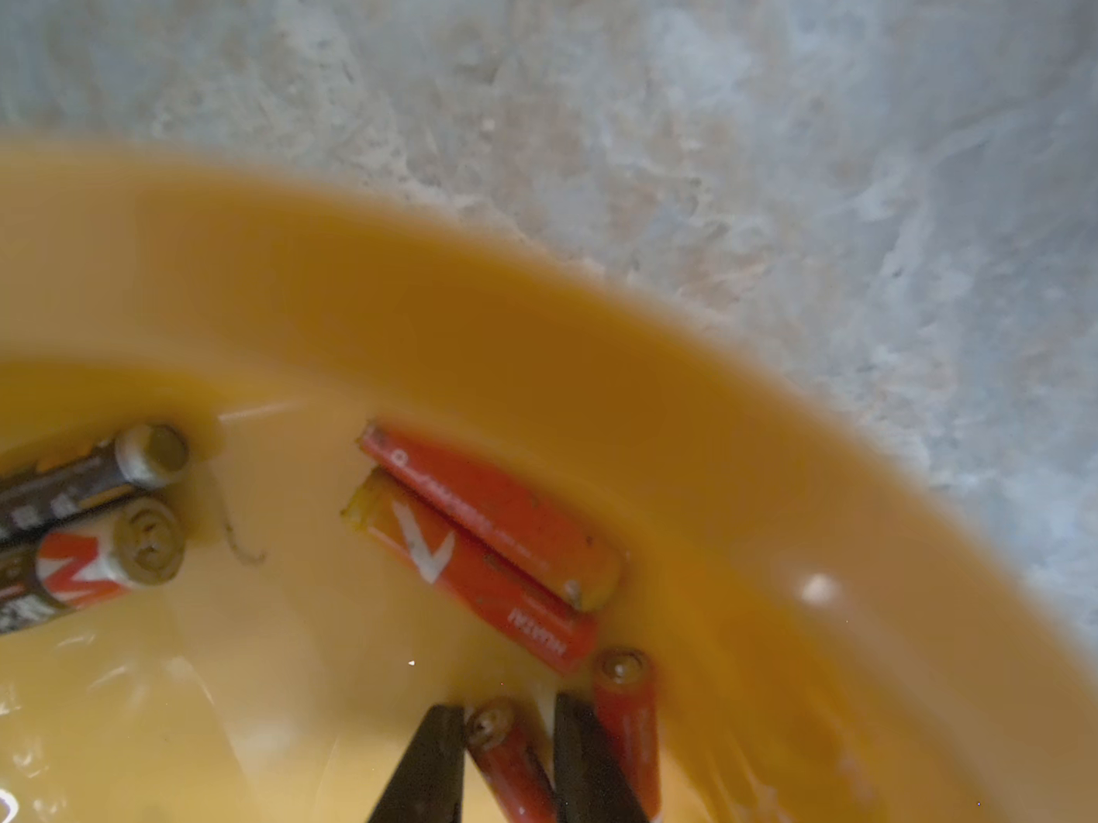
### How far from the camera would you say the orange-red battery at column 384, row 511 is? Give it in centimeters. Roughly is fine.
8

